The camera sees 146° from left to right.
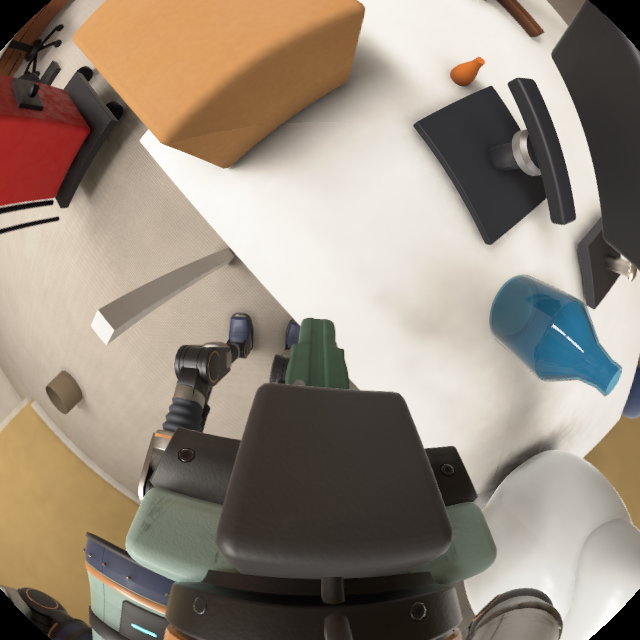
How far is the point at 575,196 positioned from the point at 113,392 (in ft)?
7.33

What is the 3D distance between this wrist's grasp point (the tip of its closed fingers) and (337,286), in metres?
0.10

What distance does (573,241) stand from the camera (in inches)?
8.85

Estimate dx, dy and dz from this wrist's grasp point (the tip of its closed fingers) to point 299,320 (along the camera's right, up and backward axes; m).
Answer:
(-0.020, 0.006, -0.106)

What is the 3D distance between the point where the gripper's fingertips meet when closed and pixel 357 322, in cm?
11.6

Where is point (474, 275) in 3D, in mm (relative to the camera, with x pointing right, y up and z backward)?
(180, 52, -252)

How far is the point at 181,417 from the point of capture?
50.3 cm

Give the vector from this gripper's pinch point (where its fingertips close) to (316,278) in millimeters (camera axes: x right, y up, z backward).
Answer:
(-2, 49, -87)

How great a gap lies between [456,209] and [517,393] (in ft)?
1.09

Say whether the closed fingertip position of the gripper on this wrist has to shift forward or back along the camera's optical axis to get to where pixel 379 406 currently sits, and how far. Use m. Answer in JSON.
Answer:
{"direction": "back", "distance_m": 0.123}

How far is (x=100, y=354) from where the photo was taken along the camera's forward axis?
1.17 metres

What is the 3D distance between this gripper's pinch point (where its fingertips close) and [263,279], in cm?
11.5

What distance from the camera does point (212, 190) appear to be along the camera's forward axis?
21.7 centimetres

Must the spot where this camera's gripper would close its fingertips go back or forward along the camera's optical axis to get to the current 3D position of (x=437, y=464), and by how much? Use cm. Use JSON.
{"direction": "back", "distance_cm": 11.4}

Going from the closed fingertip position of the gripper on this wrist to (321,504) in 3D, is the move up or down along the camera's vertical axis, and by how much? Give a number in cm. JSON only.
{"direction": "down", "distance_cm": 1.7}

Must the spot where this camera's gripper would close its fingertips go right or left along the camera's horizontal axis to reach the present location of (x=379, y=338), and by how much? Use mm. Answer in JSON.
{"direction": "right", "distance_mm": 70}

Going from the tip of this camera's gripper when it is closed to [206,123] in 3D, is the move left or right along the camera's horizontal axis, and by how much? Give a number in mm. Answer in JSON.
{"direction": "left", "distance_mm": 69}

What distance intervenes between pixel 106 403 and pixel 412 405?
2.09 meters

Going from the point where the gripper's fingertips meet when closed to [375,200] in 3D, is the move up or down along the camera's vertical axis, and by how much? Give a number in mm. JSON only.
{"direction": "up", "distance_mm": 124}

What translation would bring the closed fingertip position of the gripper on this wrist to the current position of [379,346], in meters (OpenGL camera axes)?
(0.072, -0.024, -0.119)
